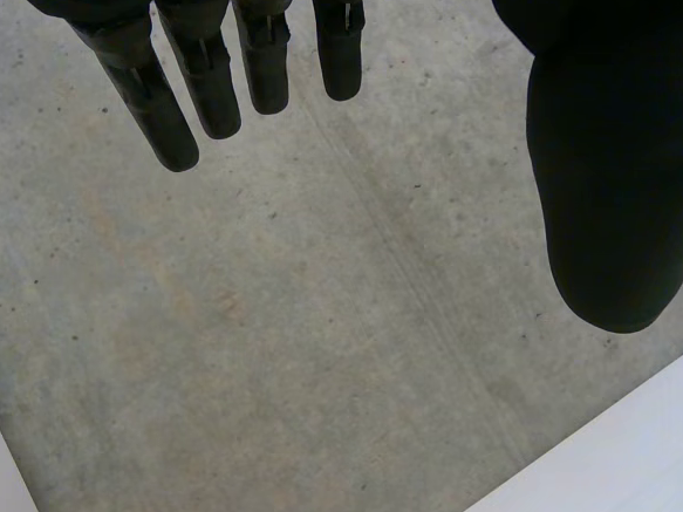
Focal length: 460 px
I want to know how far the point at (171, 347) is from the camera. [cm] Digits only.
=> 62.5
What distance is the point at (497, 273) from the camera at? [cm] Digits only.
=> 68.4
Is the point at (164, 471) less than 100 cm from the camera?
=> yes
